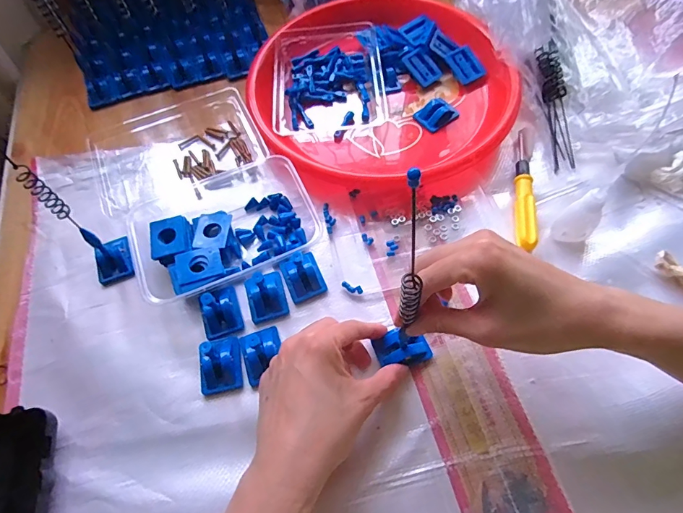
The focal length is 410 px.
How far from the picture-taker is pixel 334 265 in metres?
0.40

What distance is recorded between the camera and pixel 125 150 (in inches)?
18.89

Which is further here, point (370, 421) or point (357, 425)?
point (370, 421)

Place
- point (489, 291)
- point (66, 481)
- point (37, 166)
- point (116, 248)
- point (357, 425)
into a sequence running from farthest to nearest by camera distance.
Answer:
point (37, 166)
point (116, 248)
point (66, 481)
point (357, 425)
point (489, 291)

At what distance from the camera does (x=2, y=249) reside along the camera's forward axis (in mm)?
422

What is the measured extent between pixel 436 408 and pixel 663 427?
17.1cm

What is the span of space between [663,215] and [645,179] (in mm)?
41

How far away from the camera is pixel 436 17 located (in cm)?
52.5

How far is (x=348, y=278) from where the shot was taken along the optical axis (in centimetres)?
38.8

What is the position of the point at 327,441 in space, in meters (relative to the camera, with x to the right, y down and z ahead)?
(-0.009, 0.118, 0.263)

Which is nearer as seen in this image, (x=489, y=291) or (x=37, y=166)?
(x=489, y=291)

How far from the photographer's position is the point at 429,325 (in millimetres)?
291

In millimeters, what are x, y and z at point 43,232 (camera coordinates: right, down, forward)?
(-315, -25, 433)

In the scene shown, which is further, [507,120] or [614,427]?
[507,120]

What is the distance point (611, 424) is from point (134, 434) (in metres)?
0.38

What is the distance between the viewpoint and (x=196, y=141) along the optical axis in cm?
48.2

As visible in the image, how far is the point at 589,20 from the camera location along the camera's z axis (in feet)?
1.54

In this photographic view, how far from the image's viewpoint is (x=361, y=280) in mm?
386

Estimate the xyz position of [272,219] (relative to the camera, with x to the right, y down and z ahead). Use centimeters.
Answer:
(-7.0, -3.7, 41.5)

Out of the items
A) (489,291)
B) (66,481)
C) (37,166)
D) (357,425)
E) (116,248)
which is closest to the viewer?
(489,291)

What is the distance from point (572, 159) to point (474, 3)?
224 millimetres

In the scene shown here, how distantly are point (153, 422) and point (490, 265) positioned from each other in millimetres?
287

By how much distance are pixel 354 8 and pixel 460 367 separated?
0.46 metres
